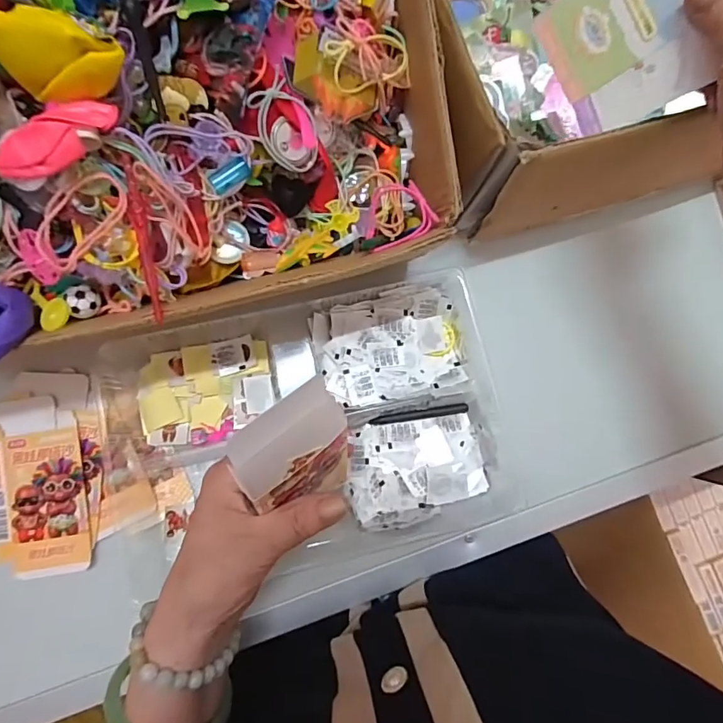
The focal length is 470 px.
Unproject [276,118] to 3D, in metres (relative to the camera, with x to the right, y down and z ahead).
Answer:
(-0.057, -0.162, 0.306)

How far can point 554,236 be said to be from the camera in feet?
1.511

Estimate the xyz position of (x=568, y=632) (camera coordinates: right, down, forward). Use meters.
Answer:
(0.165, 0.216, 0.388)

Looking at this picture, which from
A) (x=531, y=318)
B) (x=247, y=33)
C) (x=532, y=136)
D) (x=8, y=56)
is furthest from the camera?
(x=531, y=318)

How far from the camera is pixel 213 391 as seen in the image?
1.351 ft

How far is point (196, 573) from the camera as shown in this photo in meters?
0.257

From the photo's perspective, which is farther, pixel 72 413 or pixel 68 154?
pixel 72 413

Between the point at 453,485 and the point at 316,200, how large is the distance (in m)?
0.260

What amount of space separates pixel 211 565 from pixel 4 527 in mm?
262

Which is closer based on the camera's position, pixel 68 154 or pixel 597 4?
pixel 68 154

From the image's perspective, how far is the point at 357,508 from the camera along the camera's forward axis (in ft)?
1.301

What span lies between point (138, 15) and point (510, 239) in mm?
334

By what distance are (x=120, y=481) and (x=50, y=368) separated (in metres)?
0.123

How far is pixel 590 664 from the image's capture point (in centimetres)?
37.1

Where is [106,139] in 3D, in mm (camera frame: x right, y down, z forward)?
(-145, -127, 259)

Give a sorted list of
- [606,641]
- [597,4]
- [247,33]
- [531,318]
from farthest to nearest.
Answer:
[531,318]
[606,641]
[597,4]
[247,33]

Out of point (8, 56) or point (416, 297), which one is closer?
point (8, 56)

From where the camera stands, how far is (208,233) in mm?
306

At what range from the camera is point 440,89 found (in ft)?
0.969

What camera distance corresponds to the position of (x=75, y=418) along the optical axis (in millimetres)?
401

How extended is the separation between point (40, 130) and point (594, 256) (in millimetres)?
458

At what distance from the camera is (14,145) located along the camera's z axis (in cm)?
23.8

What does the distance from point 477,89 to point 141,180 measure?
0.225m
